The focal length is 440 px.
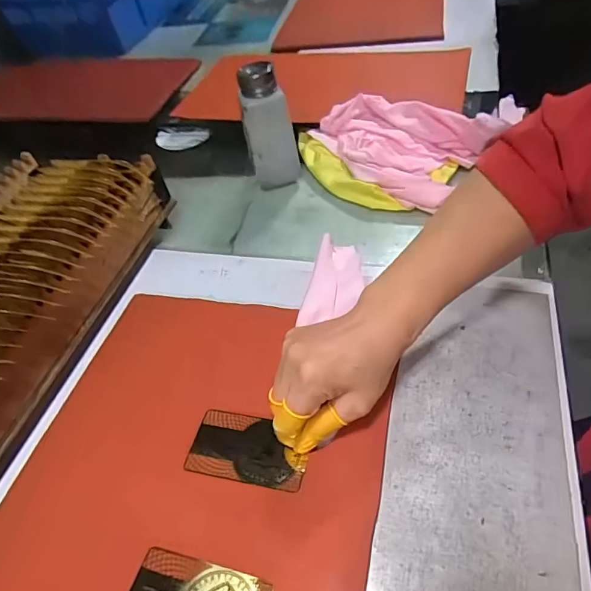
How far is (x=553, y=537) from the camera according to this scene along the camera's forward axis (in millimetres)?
254

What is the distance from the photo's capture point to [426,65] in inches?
28.63

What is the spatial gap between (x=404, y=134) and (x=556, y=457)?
1.310 feet

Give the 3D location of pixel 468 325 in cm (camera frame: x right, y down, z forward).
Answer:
(14.7, 2.6, 36.8)

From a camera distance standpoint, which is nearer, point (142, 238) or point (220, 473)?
point (220, 473)

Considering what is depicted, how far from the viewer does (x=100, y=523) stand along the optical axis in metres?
0.309

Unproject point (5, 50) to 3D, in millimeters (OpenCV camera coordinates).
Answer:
(-593, -500, 963)

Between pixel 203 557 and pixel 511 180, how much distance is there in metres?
0.319

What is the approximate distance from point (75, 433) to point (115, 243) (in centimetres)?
18.0

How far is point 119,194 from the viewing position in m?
0.456

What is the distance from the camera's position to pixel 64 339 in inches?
15.52

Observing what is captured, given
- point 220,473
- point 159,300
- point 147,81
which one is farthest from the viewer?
point 147,81

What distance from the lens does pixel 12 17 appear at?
2.987ft

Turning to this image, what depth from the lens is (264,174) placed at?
54.3 cm

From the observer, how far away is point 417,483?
289mm

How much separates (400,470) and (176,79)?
79.2 cm

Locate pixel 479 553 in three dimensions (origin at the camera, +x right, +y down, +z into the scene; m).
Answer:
(0.111, 0.156, 0.256)

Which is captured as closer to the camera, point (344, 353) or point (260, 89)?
point (344, 353)

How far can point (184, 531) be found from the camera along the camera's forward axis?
11.21 inches

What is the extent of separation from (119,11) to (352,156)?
0.649 meters

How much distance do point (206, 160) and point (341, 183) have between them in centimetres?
23.4

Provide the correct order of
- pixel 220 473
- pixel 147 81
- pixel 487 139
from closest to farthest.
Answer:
pixel 220 473, pixel 487 139, pixel 147 81
